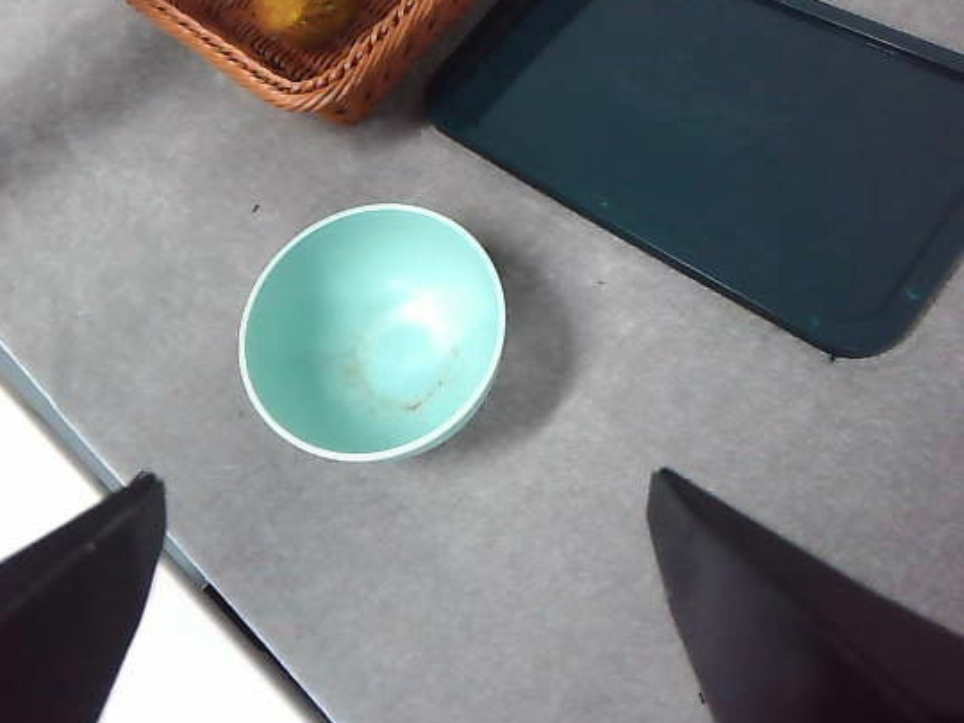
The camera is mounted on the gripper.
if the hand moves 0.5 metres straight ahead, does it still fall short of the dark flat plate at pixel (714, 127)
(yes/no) No.
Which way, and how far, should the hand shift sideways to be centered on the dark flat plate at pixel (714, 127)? 15.3 centimetres right.
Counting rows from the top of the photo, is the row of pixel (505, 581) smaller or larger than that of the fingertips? Larger.
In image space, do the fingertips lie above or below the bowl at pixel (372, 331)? Below.
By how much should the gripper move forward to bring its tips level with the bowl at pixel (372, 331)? Roughly 26.7 centimetres.
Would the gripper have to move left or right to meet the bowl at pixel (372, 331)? Left.
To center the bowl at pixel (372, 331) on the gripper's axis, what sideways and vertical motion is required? 1.8 centimetres left, then 8.6 centimetres down.
